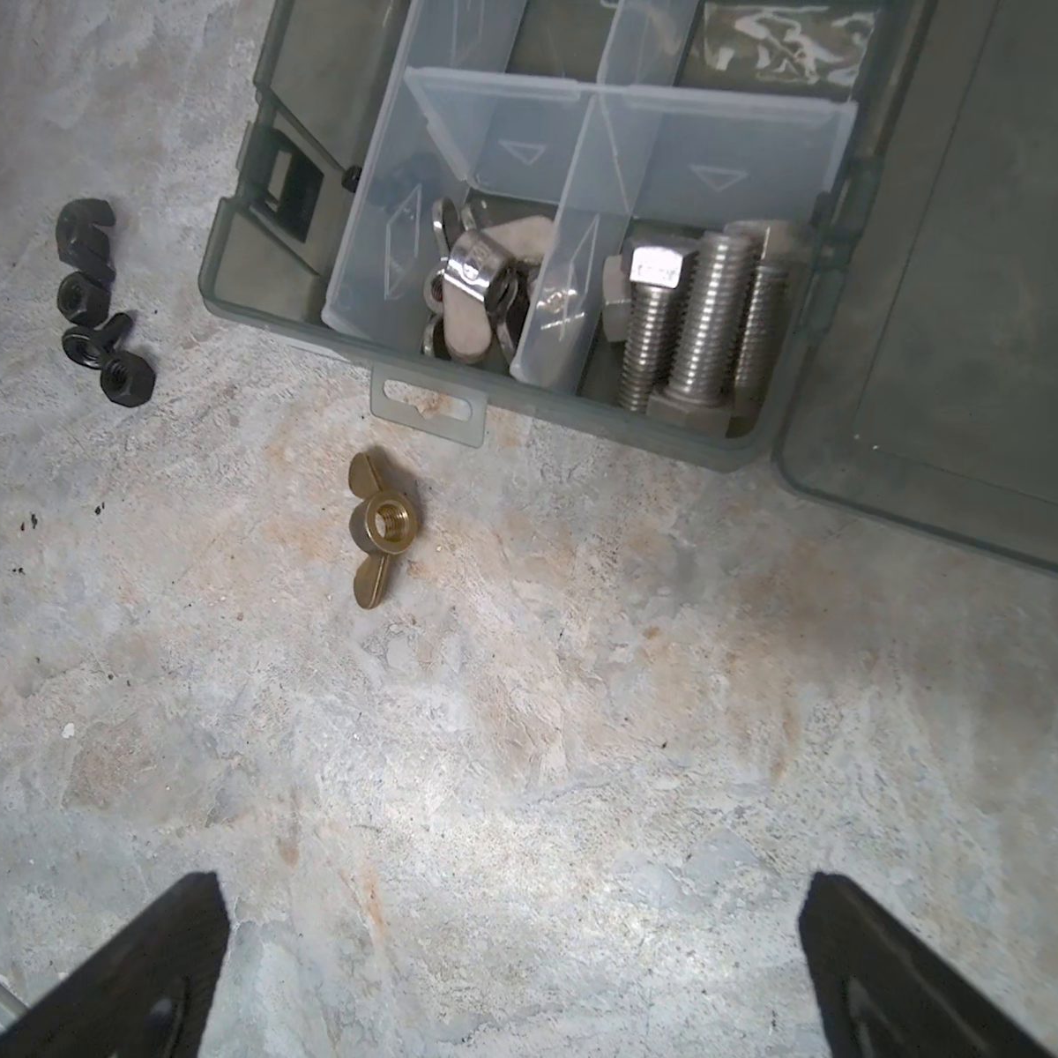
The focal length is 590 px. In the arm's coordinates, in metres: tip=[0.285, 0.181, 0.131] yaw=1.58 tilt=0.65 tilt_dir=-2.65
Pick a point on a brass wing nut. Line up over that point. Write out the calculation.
Brass wing nut: pixel (378, 529)
Going straight down, the gripper lands at: (622, 750)
Offset right in the picture ≈ -0.093 m
Offset up in the picture ≈ 0.077 m
Picture right, in the arm's axes = (cos(yaw), sin(yaw)) = (cos(1.58), sin(1.58)) = (-0.009, 1.000)
Picture up, in the arm's axes = (-sin(yaw), cos(yaw)) = (-1.000, -0.009)
Move = offset right × picture right + offset up × picture up = -0.093 × (-0.009, 1.000) + 0.077 × (-1.000, -0.009) = (-0.076, -0.094) m
Goal = tip + move = (0.285, 0.181) + (-0.076, -0.094) = (0.209, 0.087) m
Distance to move = √((-0.076)² + (-0.094)²) = 0.121 m
Already lined up (within 0.02 m)? 0.121 ≥ 0.02, so no
